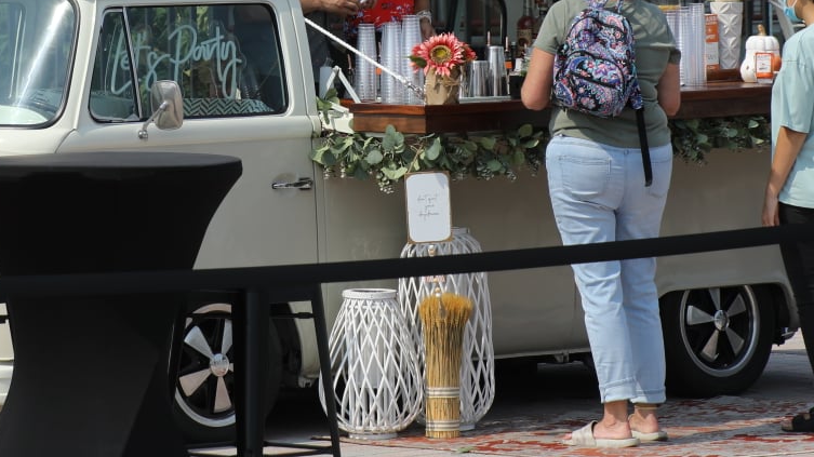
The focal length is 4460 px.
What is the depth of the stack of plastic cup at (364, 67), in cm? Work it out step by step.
Opposite edges: (368, 23), (364, 102)
Real size ~ 32.3 cm
Size in pixels = sqrt((368 - 364)**2 + (102 - 23)**2) = 79 px
Depth = focal length * real size / size in pixels = 4460 * 32.3 / 79 = 1823.5 cm
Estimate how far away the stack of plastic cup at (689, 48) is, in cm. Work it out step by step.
Opposite edges: (685, 3), (697, 87)
Real size ~ 37.1 cm
Size in pixels = sqrt((697 - 685)**2 + (87 - 3)**2) = 85 px
Depth = focal length * real size / size in pixels = 4460 * 37.1 / 85 = 1946.7 cm
